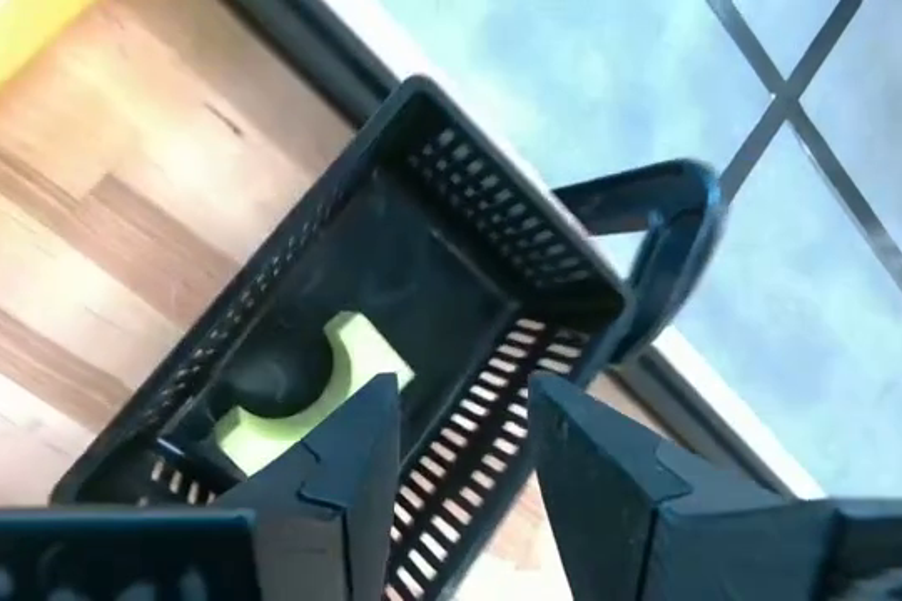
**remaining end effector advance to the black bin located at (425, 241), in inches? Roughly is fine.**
5 in

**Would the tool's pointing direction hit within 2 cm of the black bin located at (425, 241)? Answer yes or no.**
yes

